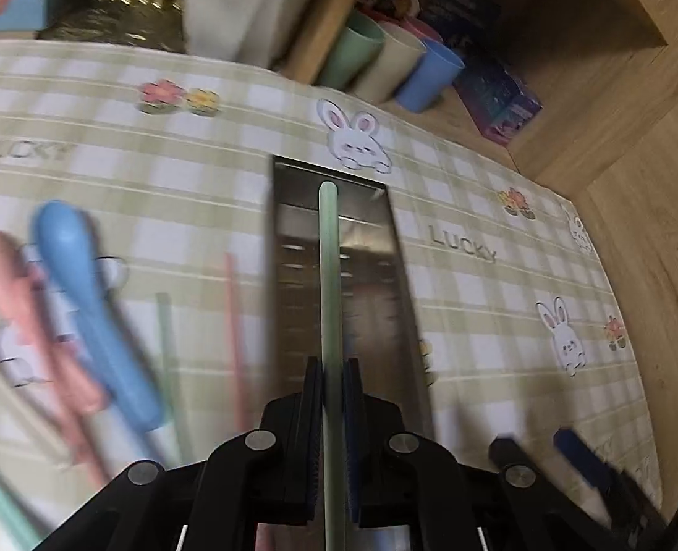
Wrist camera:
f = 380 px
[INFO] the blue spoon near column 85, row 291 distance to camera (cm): 18
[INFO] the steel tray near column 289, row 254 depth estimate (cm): 27
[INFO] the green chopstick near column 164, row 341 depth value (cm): 20
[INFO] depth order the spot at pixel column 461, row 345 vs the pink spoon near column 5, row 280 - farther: spot at pixel column 461, row 345
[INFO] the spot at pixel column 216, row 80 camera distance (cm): 33
